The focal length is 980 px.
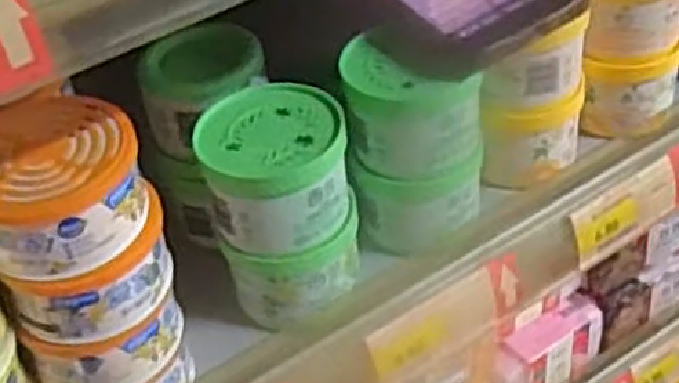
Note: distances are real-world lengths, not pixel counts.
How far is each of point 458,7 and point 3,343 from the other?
0.807 ft

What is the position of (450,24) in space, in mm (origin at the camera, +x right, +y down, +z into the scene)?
(51, -76, 448)

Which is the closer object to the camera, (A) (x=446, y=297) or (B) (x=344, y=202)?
(B) (x=344, y=202)

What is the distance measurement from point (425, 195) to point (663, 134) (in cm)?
16.4

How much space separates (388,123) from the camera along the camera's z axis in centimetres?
45.3

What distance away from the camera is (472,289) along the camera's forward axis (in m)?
0.504

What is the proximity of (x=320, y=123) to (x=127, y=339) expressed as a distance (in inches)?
4.78

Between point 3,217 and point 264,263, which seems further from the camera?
point 264,263

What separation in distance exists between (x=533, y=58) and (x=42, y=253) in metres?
0.249

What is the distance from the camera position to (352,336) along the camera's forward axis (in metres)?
0.478

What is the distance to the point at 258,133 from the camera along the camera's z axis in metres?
0.433

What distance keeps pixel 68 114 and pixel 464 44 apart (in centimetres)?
17.6

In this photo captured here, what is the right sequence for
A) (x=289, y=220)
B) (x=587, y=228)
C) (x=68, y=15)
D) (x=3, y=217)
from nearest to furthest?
(x=68, y=15) < (x=3, y=217) < (x=289, y=220) < (x=587, y=228)

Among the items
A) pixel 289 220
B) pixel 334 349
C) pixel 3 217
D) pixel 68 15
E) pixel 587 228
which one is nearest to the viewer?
pixel 68 15

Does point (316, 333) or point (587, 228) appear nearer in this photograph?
point (316, 333)

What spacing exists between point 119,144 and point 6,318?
0.085 metres

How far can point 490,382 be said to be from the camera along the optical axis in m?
0.610

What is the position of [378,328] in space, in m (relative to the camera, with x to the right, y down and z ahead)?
(0.019, 0.067, 0.482)

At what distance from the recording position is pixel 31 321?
1.267 feet

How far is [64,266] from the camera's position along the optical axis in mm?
361

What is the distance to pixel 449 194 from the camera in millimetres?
478

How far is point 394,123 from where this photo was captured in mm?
452

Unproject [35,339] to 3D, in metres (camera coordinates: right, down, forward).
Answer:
(-0.124, 0.060, 0.401)
